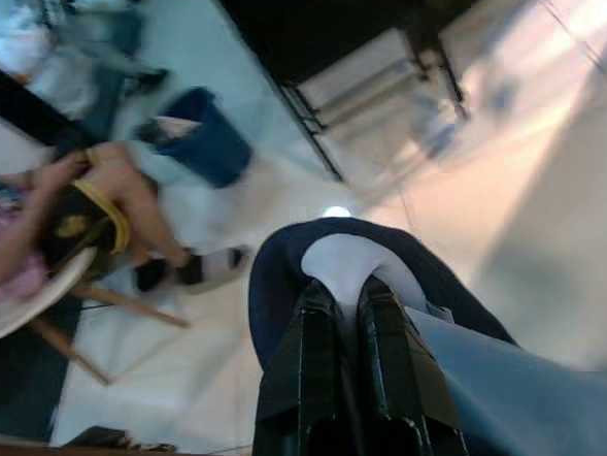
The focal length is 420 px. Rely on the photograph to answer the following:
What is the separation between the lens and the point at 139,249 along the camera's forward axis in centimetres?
114.7

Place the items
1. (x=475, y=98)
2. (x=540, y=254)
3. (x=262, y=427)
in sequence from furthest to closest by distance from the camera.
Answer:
(x=475, y=98), (x=540, y=254), (x=262, y=427)

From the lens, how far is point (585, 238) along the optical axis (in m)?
0.834

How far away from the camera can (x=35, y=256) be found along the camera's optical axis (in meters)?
0.961

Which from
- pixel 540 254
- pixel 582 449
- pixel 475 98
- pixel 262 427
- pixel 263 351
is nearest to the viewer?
pixel 262 427

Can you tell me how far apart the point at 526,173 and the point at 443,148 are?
21.1 cm

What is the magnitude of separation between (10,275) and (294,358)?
1069 millimetres

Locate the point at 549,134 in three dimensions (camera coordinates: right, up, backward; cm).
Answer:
(56.6, 21.4, -95.3)

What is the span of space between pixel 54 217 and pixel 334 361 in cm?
106.4

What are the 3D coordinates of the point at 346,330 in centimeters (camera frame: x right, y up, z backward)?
(0.9, -2.1, -8.7)

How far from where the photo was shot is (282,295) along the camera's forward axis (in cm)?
11.2

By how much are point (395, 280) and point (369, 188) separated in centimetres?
102.3

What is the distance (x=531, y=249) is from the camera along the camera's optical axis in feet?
2.829

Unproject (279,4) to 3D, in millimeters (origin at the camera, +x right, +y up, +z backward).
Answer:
(-52, 484, -904)

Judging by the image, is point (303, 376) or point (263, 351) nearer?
point (303, 376)

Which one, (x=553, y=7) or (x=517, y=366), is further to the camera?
(x=553, y=7)

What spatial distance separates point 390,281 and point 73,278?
3.363 feet

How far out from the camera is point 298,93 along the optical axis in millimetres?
1177

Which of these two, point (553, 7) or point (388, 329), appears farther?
point (553, 7)

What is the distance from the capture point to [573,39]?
1.047m

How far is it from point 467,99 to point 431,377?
3.865 ft

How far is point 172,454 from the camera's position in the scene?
66.2 centimetres

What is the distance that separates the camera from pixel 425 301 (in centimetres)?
12.1
